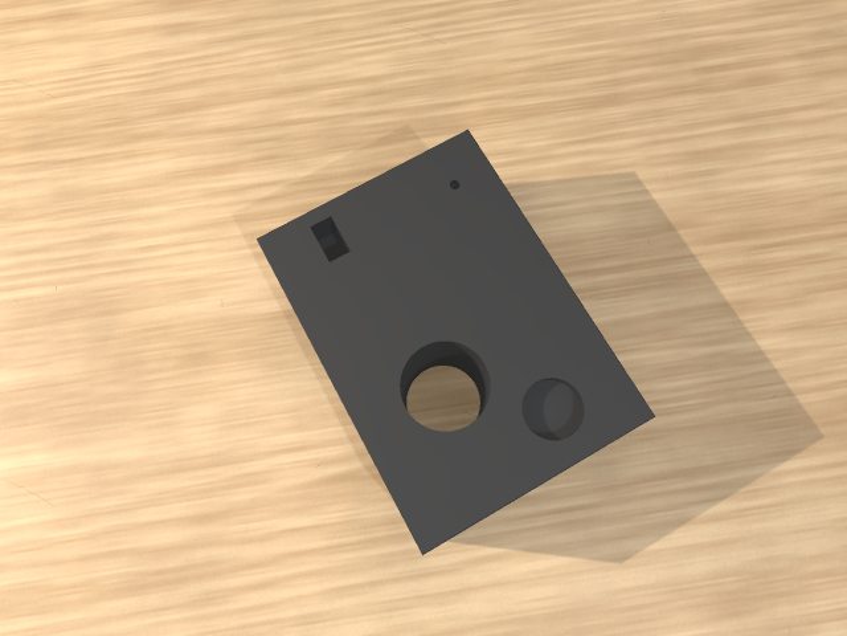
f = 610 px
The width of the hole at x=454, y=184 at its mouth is 4 mm.
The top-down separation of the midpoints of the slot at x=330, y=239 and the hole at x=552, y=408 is 106 mm.
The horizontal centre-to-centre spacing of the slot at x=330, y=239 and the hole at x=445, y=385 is 72 mm.
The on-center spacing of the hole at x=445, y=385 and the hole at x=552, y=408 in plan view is 40 mm.
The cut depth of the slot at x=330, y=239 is 15 mm.
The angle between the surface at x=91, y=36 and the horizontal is 0 deg.
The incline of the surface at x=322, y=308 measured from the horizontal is 0 deg.
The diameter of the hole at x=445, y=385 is 33 mm.
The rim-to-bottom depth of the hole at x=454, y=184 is 3 mm.
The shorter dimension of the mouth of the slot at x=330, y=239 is 9 mm.
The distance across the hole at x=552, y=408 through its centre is 22 mm.
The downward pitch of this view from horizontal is 76 deg.
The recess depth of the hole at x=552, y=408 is 5 mm.
